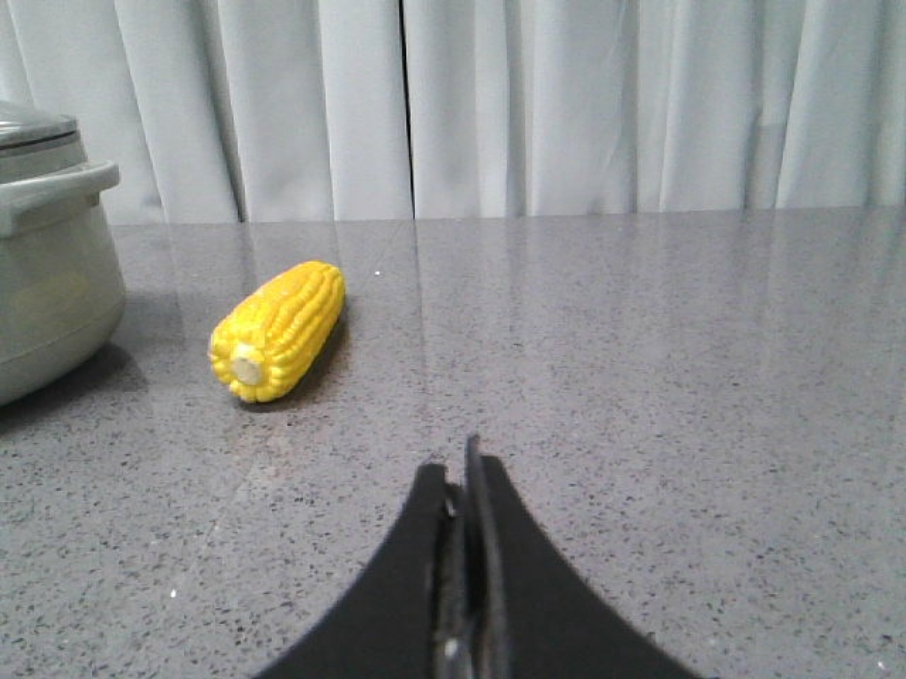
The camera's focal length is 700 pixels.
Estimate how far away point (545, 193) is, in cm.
76.5
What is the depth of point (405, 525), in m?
0.091
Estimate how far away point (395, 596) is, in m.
0.075
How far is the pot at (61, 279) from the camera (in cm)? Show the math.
Physical size ≈ 14.4 cm
Edges: (62, 116), (62, 374)
Apparent size = 374 − 116 = 258 px
Depth = focal length × physical size / apparent size = 700 × 14.4 / 258 = 39.1 cm
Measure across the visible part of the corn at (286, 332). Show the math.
Physical size ≈ 5.2 cm
Edges: (250, 296), (313, 359)
Apparent size = √((313 − 250)² + (359 − 296)²) = 89 px
